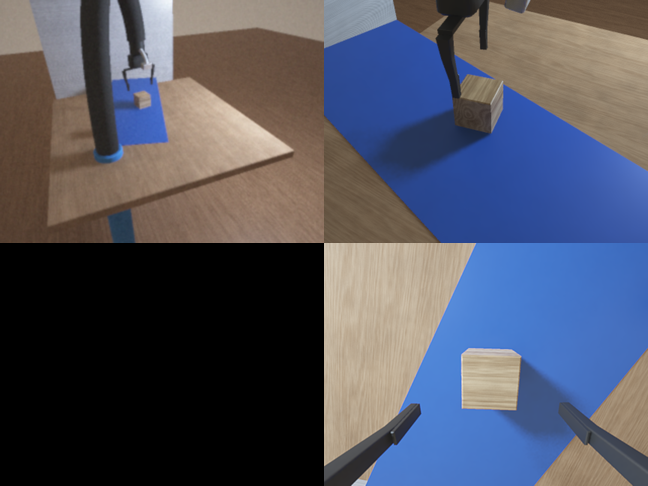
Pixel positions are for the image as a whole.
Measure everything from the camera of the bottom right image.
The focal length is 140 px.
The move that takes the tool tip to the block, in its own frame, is 0.001 m right, 0.013 m up and 0.027 m forward.
